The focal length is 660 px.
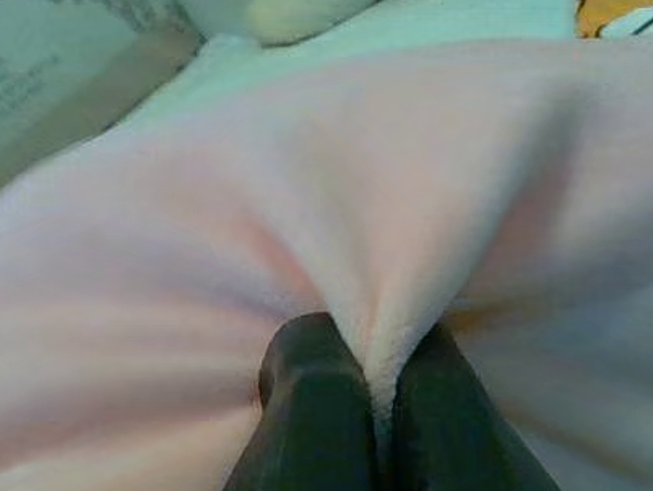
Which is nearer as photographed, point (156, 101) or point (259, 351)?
point (259, 351)

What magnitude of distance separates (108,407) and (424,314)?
0.044 metres

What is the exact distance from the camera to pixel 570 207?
10.2cm

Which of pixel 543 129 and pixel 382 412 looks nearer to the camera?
pixel 382 412

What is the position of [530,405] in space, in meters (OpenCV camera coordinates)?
(0.032, 0.026, 0.104)

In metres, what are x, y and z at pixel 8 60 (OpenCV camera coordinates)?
(-0.484, -0.279, 1.006)

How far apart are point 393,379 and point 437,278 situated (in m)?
0.016

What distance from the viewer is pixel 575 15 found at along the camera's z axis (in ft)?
2.127

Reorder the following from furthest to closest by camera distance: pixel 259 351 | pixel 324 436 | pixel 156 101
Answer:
pixel 156 101 > pixel 259 351 > pixel 324 436

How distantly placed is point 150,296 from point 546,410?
0.216ft

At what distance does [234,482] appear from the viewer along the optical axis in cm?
6.4

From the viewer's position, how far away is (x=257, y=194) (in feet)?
0.355

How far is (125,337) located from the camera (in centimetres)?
10.0

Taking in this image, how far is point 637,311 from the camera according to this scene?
10.5 centimetres

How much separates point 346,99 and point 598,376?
0.065 metres

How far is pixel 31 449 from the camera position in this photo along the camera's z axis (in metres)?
0.082

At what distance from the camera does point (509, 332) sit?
0.103 metres

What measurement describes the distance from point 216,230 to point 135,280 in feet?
0.052

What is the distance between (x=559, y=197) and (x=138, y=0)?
126.8 cm

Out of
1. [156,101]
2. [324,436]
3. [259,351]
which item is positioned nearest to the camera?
[324,436]

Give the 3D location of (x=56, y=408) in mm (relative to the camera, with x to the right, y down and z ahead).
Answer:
(-37, 22, 87)

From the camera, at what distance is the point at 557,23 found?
69.4 cm
